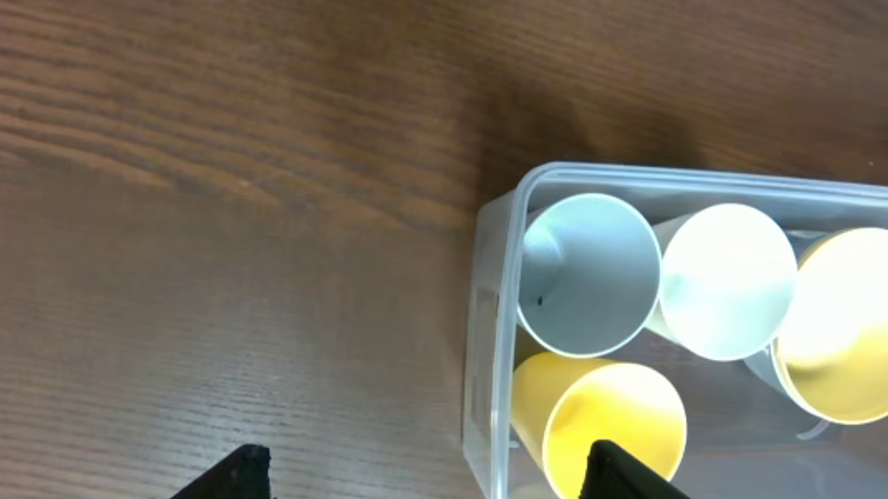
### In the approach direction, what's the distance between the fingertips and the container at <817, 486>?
19.7 centimeters.

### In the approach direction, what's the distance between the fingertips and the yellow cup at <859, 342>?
22.7 centimeters.

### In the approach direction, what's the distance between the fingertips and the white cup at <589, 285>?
20.7 centimeters.

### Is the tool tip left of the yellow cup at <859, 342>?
Yes.

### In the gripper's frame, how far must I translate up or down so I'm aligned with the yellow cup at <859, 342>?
Down: 12.0 centimeters.

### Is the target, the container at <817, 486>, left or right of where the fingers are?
Right.

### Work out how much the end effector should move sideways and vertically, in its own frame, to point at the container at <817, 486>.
Right: 27.7 centimeters, down: 21.9 centimeters.

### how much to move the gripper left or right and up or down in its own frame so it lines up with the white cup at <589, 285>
Right: 10.0 centimeters, down: 6.8 centimeters.

